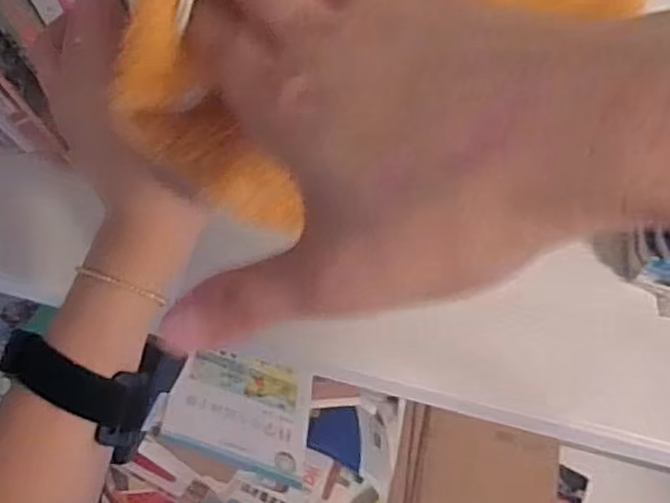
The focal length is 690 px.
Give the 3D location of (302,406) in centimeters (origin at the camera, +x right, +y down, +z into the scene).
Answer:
(-4.7, 19.5, 86.1)

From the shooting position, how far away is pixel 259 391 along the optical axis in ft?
2.792

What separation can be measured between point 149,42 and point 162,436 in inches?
24.52

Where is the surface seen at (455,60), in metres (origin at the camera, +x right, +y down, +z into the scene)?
(0.024, -0.041, 0.166)

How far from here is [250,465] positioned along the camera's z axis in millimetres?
790

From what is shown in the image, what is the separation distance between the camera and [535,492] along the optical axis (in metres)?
1.013

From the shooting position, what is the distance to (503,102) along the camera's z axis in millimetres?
155

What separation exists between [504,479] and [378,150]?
3.093 ft

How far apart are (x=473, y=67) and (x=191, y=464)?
70.1 centimetres

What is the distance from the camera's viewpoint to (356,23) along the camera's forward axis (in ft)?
0.618

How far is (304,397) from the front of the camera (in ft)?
2.835

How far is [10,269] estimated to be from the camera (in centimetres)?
45.5

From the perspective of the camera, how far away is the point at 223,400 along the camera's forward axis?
82.4 centimetres

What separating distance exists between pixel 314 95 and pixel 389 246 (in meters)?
0.044

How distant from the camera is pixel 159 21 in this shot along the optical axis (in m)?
0.224

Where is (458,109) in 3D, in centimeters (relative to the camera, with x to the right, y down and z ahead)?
(2.4, -2.9, 15.9)
